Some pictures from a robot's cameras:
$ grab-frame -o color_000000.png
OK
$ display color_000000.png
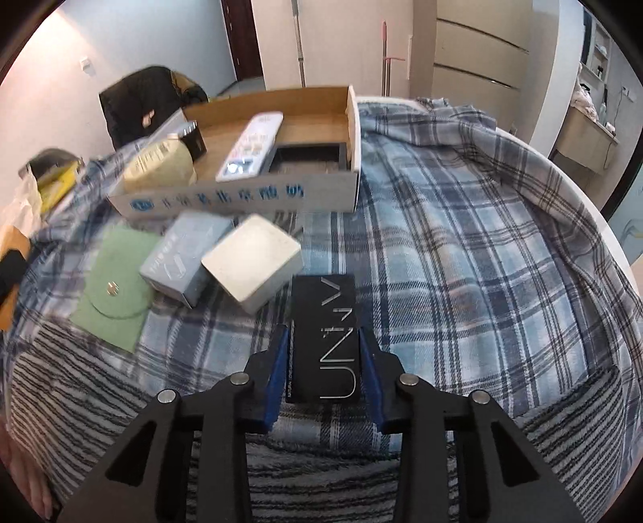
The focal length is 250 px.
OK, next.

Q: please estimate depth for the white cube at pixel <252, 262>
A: Approximately 5.4 inches.
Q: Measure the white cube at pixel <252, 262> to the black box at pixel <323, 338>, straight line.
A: Approximately 2.3 inches.
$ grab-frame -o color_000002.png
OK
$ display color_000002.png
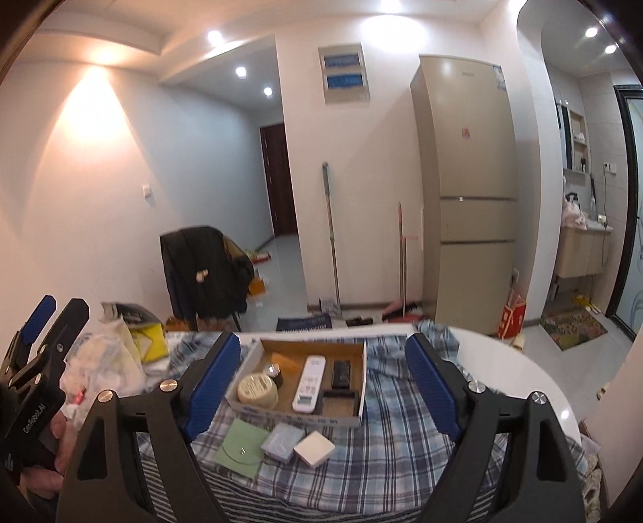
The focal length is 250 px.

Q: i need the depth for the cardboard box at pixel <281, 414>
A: Approximately 14.1 inches.
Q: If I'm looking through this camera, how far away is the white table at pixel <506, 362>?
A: Approximately 15.7 inches.
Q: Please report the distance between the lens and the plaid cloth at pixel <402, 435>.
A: Approximately 12.4 inches.
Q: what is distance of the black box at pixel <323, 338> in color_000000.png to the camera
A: Approximately 4.5 inches.
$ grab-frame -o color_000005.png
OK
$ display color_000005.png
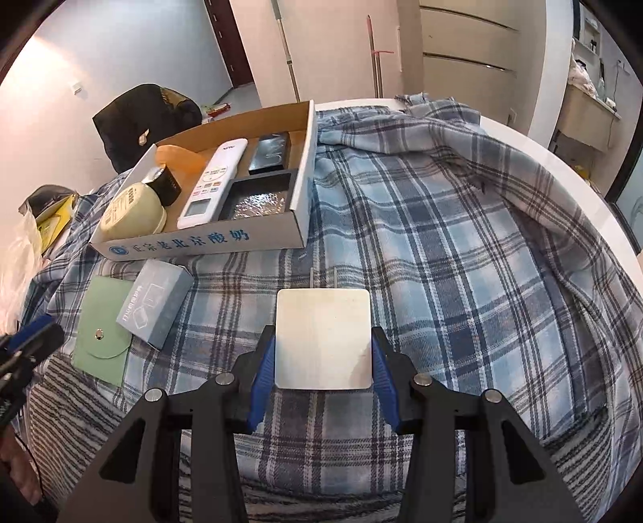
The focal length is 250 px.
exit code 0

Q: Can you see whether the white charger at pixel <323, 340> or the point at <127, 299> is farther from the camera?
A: The point at <127, 299>.
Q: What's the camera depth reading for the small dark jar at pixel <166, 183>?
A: Approximately 8.8 inches.
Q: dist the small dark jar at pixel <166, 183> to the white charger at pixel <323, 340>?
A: Approximately 9.5 inches.
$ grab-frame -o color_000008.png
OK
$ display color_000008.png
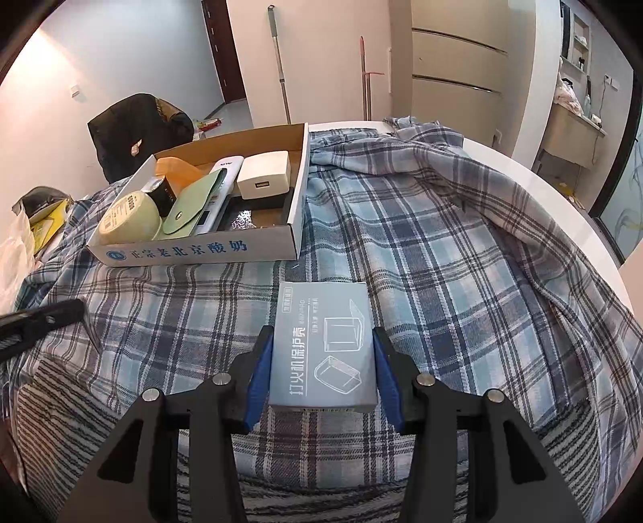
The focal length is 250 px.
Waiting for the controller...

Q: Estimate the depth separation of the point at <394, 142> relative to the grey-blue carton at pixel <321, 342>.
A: Approximately 5.0 inches.
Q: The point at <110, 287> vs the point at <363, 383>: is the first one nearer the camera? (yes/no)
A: No.
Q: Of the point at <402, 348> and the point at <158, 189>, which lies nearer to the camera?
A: The point at <402, 348>.
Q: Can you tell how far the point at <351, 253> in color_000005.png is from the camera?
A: Approximately 6.6 inches.
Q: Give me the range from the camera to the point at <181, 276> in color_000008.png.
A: Approximately 7.5 inches.
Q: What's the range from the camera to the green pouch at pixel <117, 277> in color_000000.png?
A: Approximately 5.6 inches.
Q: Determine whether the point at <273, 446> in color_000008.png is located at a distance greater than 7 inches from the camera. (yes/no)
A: No.
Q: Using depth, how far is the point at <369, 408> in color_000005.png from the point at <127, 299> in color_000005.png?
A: Approximately 7.6 inches.
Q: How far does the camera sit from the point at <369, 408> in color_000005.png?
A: Approximately 4.5 inches.
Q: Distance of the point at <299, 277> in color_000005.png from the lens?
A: Approximately 6.5 inches.
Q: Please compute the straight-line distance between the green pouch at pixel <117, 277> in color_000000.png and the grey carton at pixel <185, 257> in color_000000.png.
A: Approximately 2.7 inches.
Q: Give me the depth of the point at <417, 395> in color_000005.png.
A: Approximately 2.8 inches.
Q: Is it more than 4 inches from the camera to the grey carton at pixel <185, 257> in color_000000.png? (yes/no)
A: Yes.
